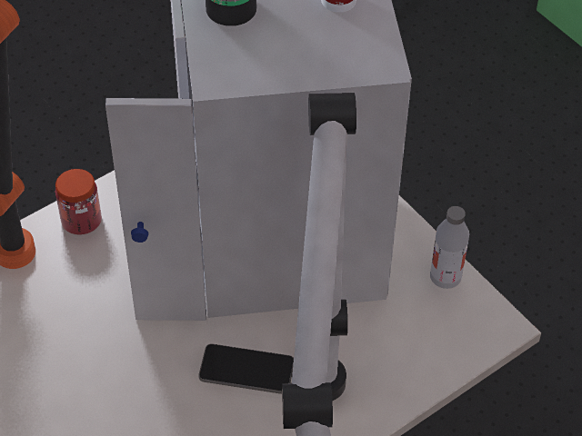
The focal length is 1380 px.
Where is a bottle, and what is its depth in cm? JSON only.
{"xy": [450, 250], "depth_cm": 231.4}
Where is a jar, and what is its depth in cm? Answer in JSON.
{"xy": [78, 202], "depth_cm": 239.3}
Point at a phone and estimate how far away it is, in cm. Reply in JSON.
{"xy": [245, 368], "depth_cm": 228.5}
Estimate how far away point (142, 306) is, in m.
2.318
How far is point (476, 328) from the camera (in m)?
2.348
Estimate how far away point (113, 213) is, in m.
2.499
